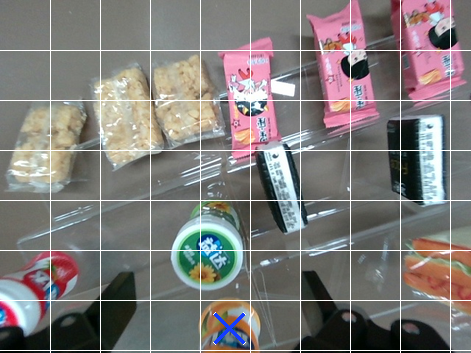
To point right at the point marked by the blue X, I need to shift 0 centimeters right and 6 centimeters down.
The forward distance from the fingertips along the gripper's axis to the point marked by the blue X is 4 centimeters.
